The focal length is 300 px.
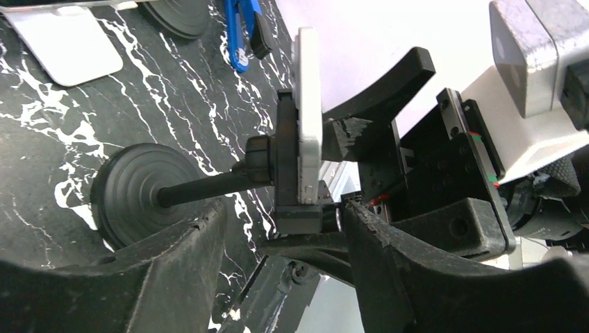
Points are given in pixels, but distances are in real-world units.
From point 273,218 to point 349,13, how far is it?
43.8 centimetres

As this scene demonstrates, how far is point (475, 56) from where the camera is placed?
0.557 meters

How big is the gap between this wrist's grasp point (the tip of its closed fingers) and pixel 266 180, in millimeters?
31

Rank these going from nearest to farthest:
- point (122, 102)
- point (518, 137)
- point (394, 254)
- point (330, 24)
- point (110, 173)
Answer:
point (394, 254)
point (518, 137)
point (110, 173)
point (122, 102)
point (330, 24)

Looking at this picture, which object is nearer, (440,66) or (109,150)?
(109,150)

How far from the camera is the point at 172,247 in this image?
8.4 centimetres

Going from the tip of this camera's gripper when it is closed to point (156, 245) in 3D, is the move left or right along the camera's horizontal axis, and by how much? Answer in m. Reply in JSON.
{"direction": "left", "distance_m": 0.035}

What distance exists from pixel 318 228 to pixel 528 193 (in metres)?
0.135

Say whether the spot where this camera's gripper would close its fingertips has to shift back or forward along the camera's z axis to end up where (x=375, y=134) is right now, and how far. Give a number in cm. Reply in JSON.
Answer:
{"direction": "forward", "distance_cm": 6.3}

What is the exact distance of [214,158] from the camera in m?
0.377

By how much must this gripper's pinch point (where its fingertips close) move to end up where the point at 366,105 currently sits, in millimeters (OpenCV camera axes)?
(51, -58, 41)

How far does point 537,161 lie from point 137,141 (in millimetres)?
308

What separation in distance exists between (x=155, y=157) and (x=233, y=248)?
0.486 feet

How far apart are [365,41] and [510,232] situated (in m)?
0.572

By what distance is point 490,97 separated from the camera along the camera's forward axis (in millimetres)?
153

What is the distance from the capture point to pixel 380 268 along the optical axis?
3.36 inches

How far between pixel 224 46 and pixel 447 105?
355mm

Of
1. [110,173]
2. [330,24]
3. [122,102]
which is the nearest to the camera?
[110,173]

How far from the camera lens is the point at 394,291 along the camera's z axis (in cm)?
7.5

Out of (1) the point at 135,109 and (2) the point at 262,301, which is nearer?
(1) the point at 135,109

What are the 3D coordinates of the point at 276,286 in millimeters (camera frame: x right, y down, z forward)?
(-19, 166, 427)

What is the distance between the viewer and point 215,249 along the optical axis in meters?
0.123

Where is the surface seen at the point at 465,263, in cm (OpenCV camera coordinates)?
(4.1, 2.2, 6.8)

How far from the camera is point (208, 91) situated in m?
0.390

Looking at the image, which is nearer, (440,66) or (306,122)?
(306,122)

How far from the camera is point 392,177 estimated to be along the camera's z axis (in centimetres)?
19.8

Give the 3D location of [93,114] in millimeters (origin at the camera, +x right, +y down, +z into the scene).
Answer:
(-172, -48, 261)
